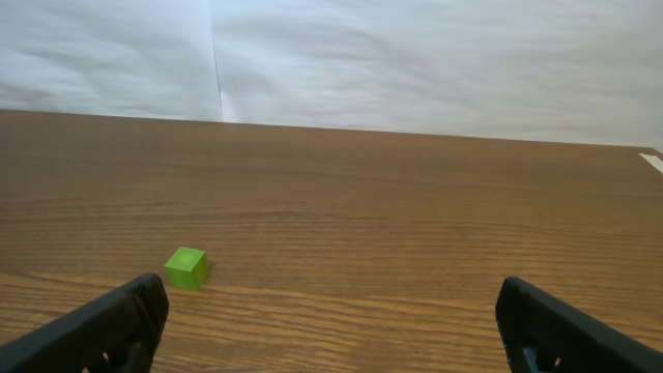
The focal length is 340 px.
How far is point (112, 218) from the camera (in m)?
0.390
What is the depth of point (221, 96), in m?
0.613
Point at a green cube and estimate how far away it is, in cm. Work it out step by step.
Position in the image: (188, 265)
Edge pixels: (166, 263), (208, 272)
Span in pixels = sqrt((208 - 166)^2 + (272 - 263)^2) = 43 px
True span: about 3.7 cm
Distance = focal length * true span / span in pixels = 340 * 3.7 / 43 = 29.3 cm
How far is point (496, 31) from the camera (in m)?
0.526
